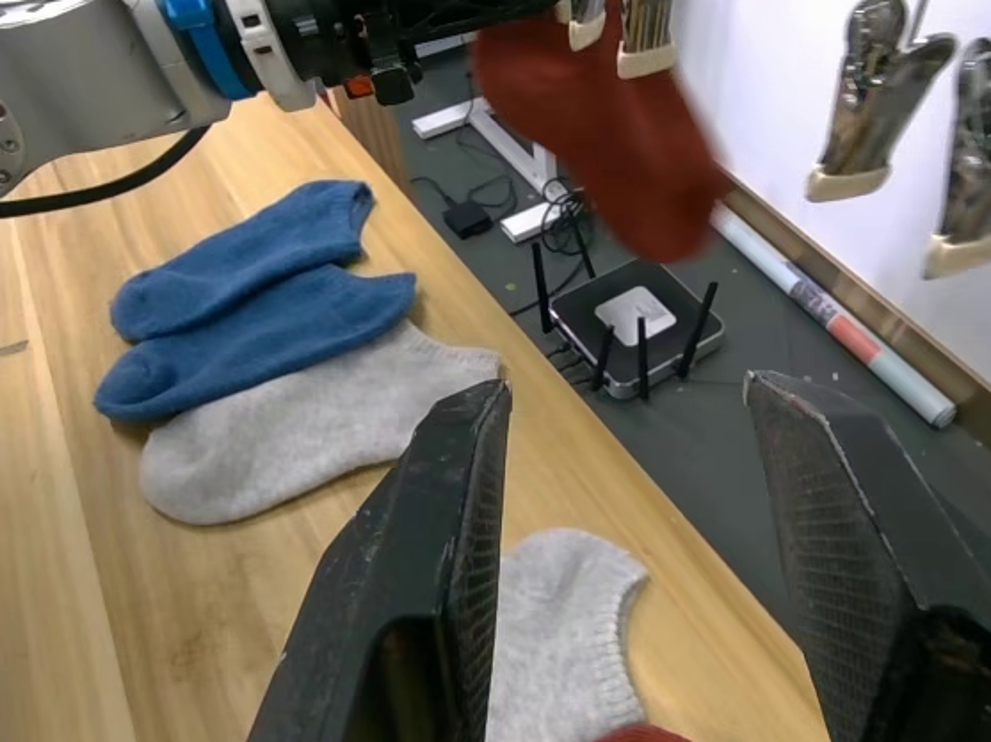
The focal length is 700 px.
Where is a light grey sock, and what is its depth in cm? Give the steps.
Pixel: (271, 442)
Edges: (144, 495), (493, 352)
Size in the image = √((493 − 144)² + (495 − 352)²) = 377 px
Actual size ≈ 19.1 cm
Depth = focal length × actual size / size in the image = 700 × 19.1 / 377 = 35.5 cm
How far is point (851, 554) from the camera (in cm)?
6.8
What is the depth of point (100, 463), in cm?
36.4
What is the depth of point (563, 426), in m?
0.362
